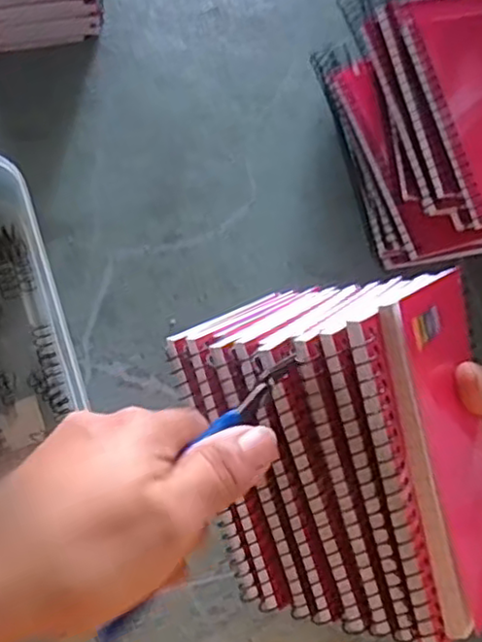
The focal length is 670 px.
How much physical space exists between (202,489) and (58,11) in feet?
1.391

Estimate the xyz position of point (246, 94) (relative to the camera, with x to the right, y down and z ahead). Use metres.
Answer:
(0.001, -0.171, 0.526)

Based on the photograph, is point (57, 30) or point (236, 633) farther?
point (57, 30)

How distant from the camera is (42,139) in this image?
0.490 metres

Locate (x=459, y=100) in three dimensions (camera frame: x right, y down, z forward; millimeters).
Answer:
(122, -126, 417)

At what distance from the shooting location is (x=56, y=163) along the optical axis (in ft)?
1.587

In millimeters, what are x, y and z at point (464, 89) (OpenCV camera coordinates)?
(126, -133, 420)

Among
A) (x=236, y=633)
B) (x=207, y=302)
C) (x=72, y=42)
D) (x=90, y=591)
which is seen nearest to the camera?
(x=90, y=591)

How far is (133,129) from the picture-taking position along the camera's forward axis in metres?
0.499

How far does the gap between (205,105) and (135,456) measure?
1.227 feet

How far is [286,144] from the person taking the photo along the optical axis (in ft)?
1.690

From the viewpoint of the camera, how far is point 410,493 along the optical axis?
0.254 metres

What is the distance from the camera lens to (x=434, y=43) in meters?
0.419

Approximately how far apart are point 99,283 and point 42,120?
0.139 metres

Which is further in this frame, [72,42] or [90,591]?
[72,42]

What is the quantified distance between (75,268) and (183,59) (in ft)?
0.624

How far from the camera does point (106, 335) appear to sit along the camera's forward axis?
450 millimetres

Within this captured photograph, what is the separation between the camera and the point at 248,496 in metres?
0.293

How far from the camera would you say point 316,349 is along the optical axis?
258mm

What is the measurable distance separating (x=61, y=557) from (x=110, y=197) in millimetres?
347

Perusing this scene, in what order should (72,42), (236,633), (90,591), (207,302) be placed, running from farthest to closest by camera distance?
(72,42) → (207,302) → (236,633) → (90,591)

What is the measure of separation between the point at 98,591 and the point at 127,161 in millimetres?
371
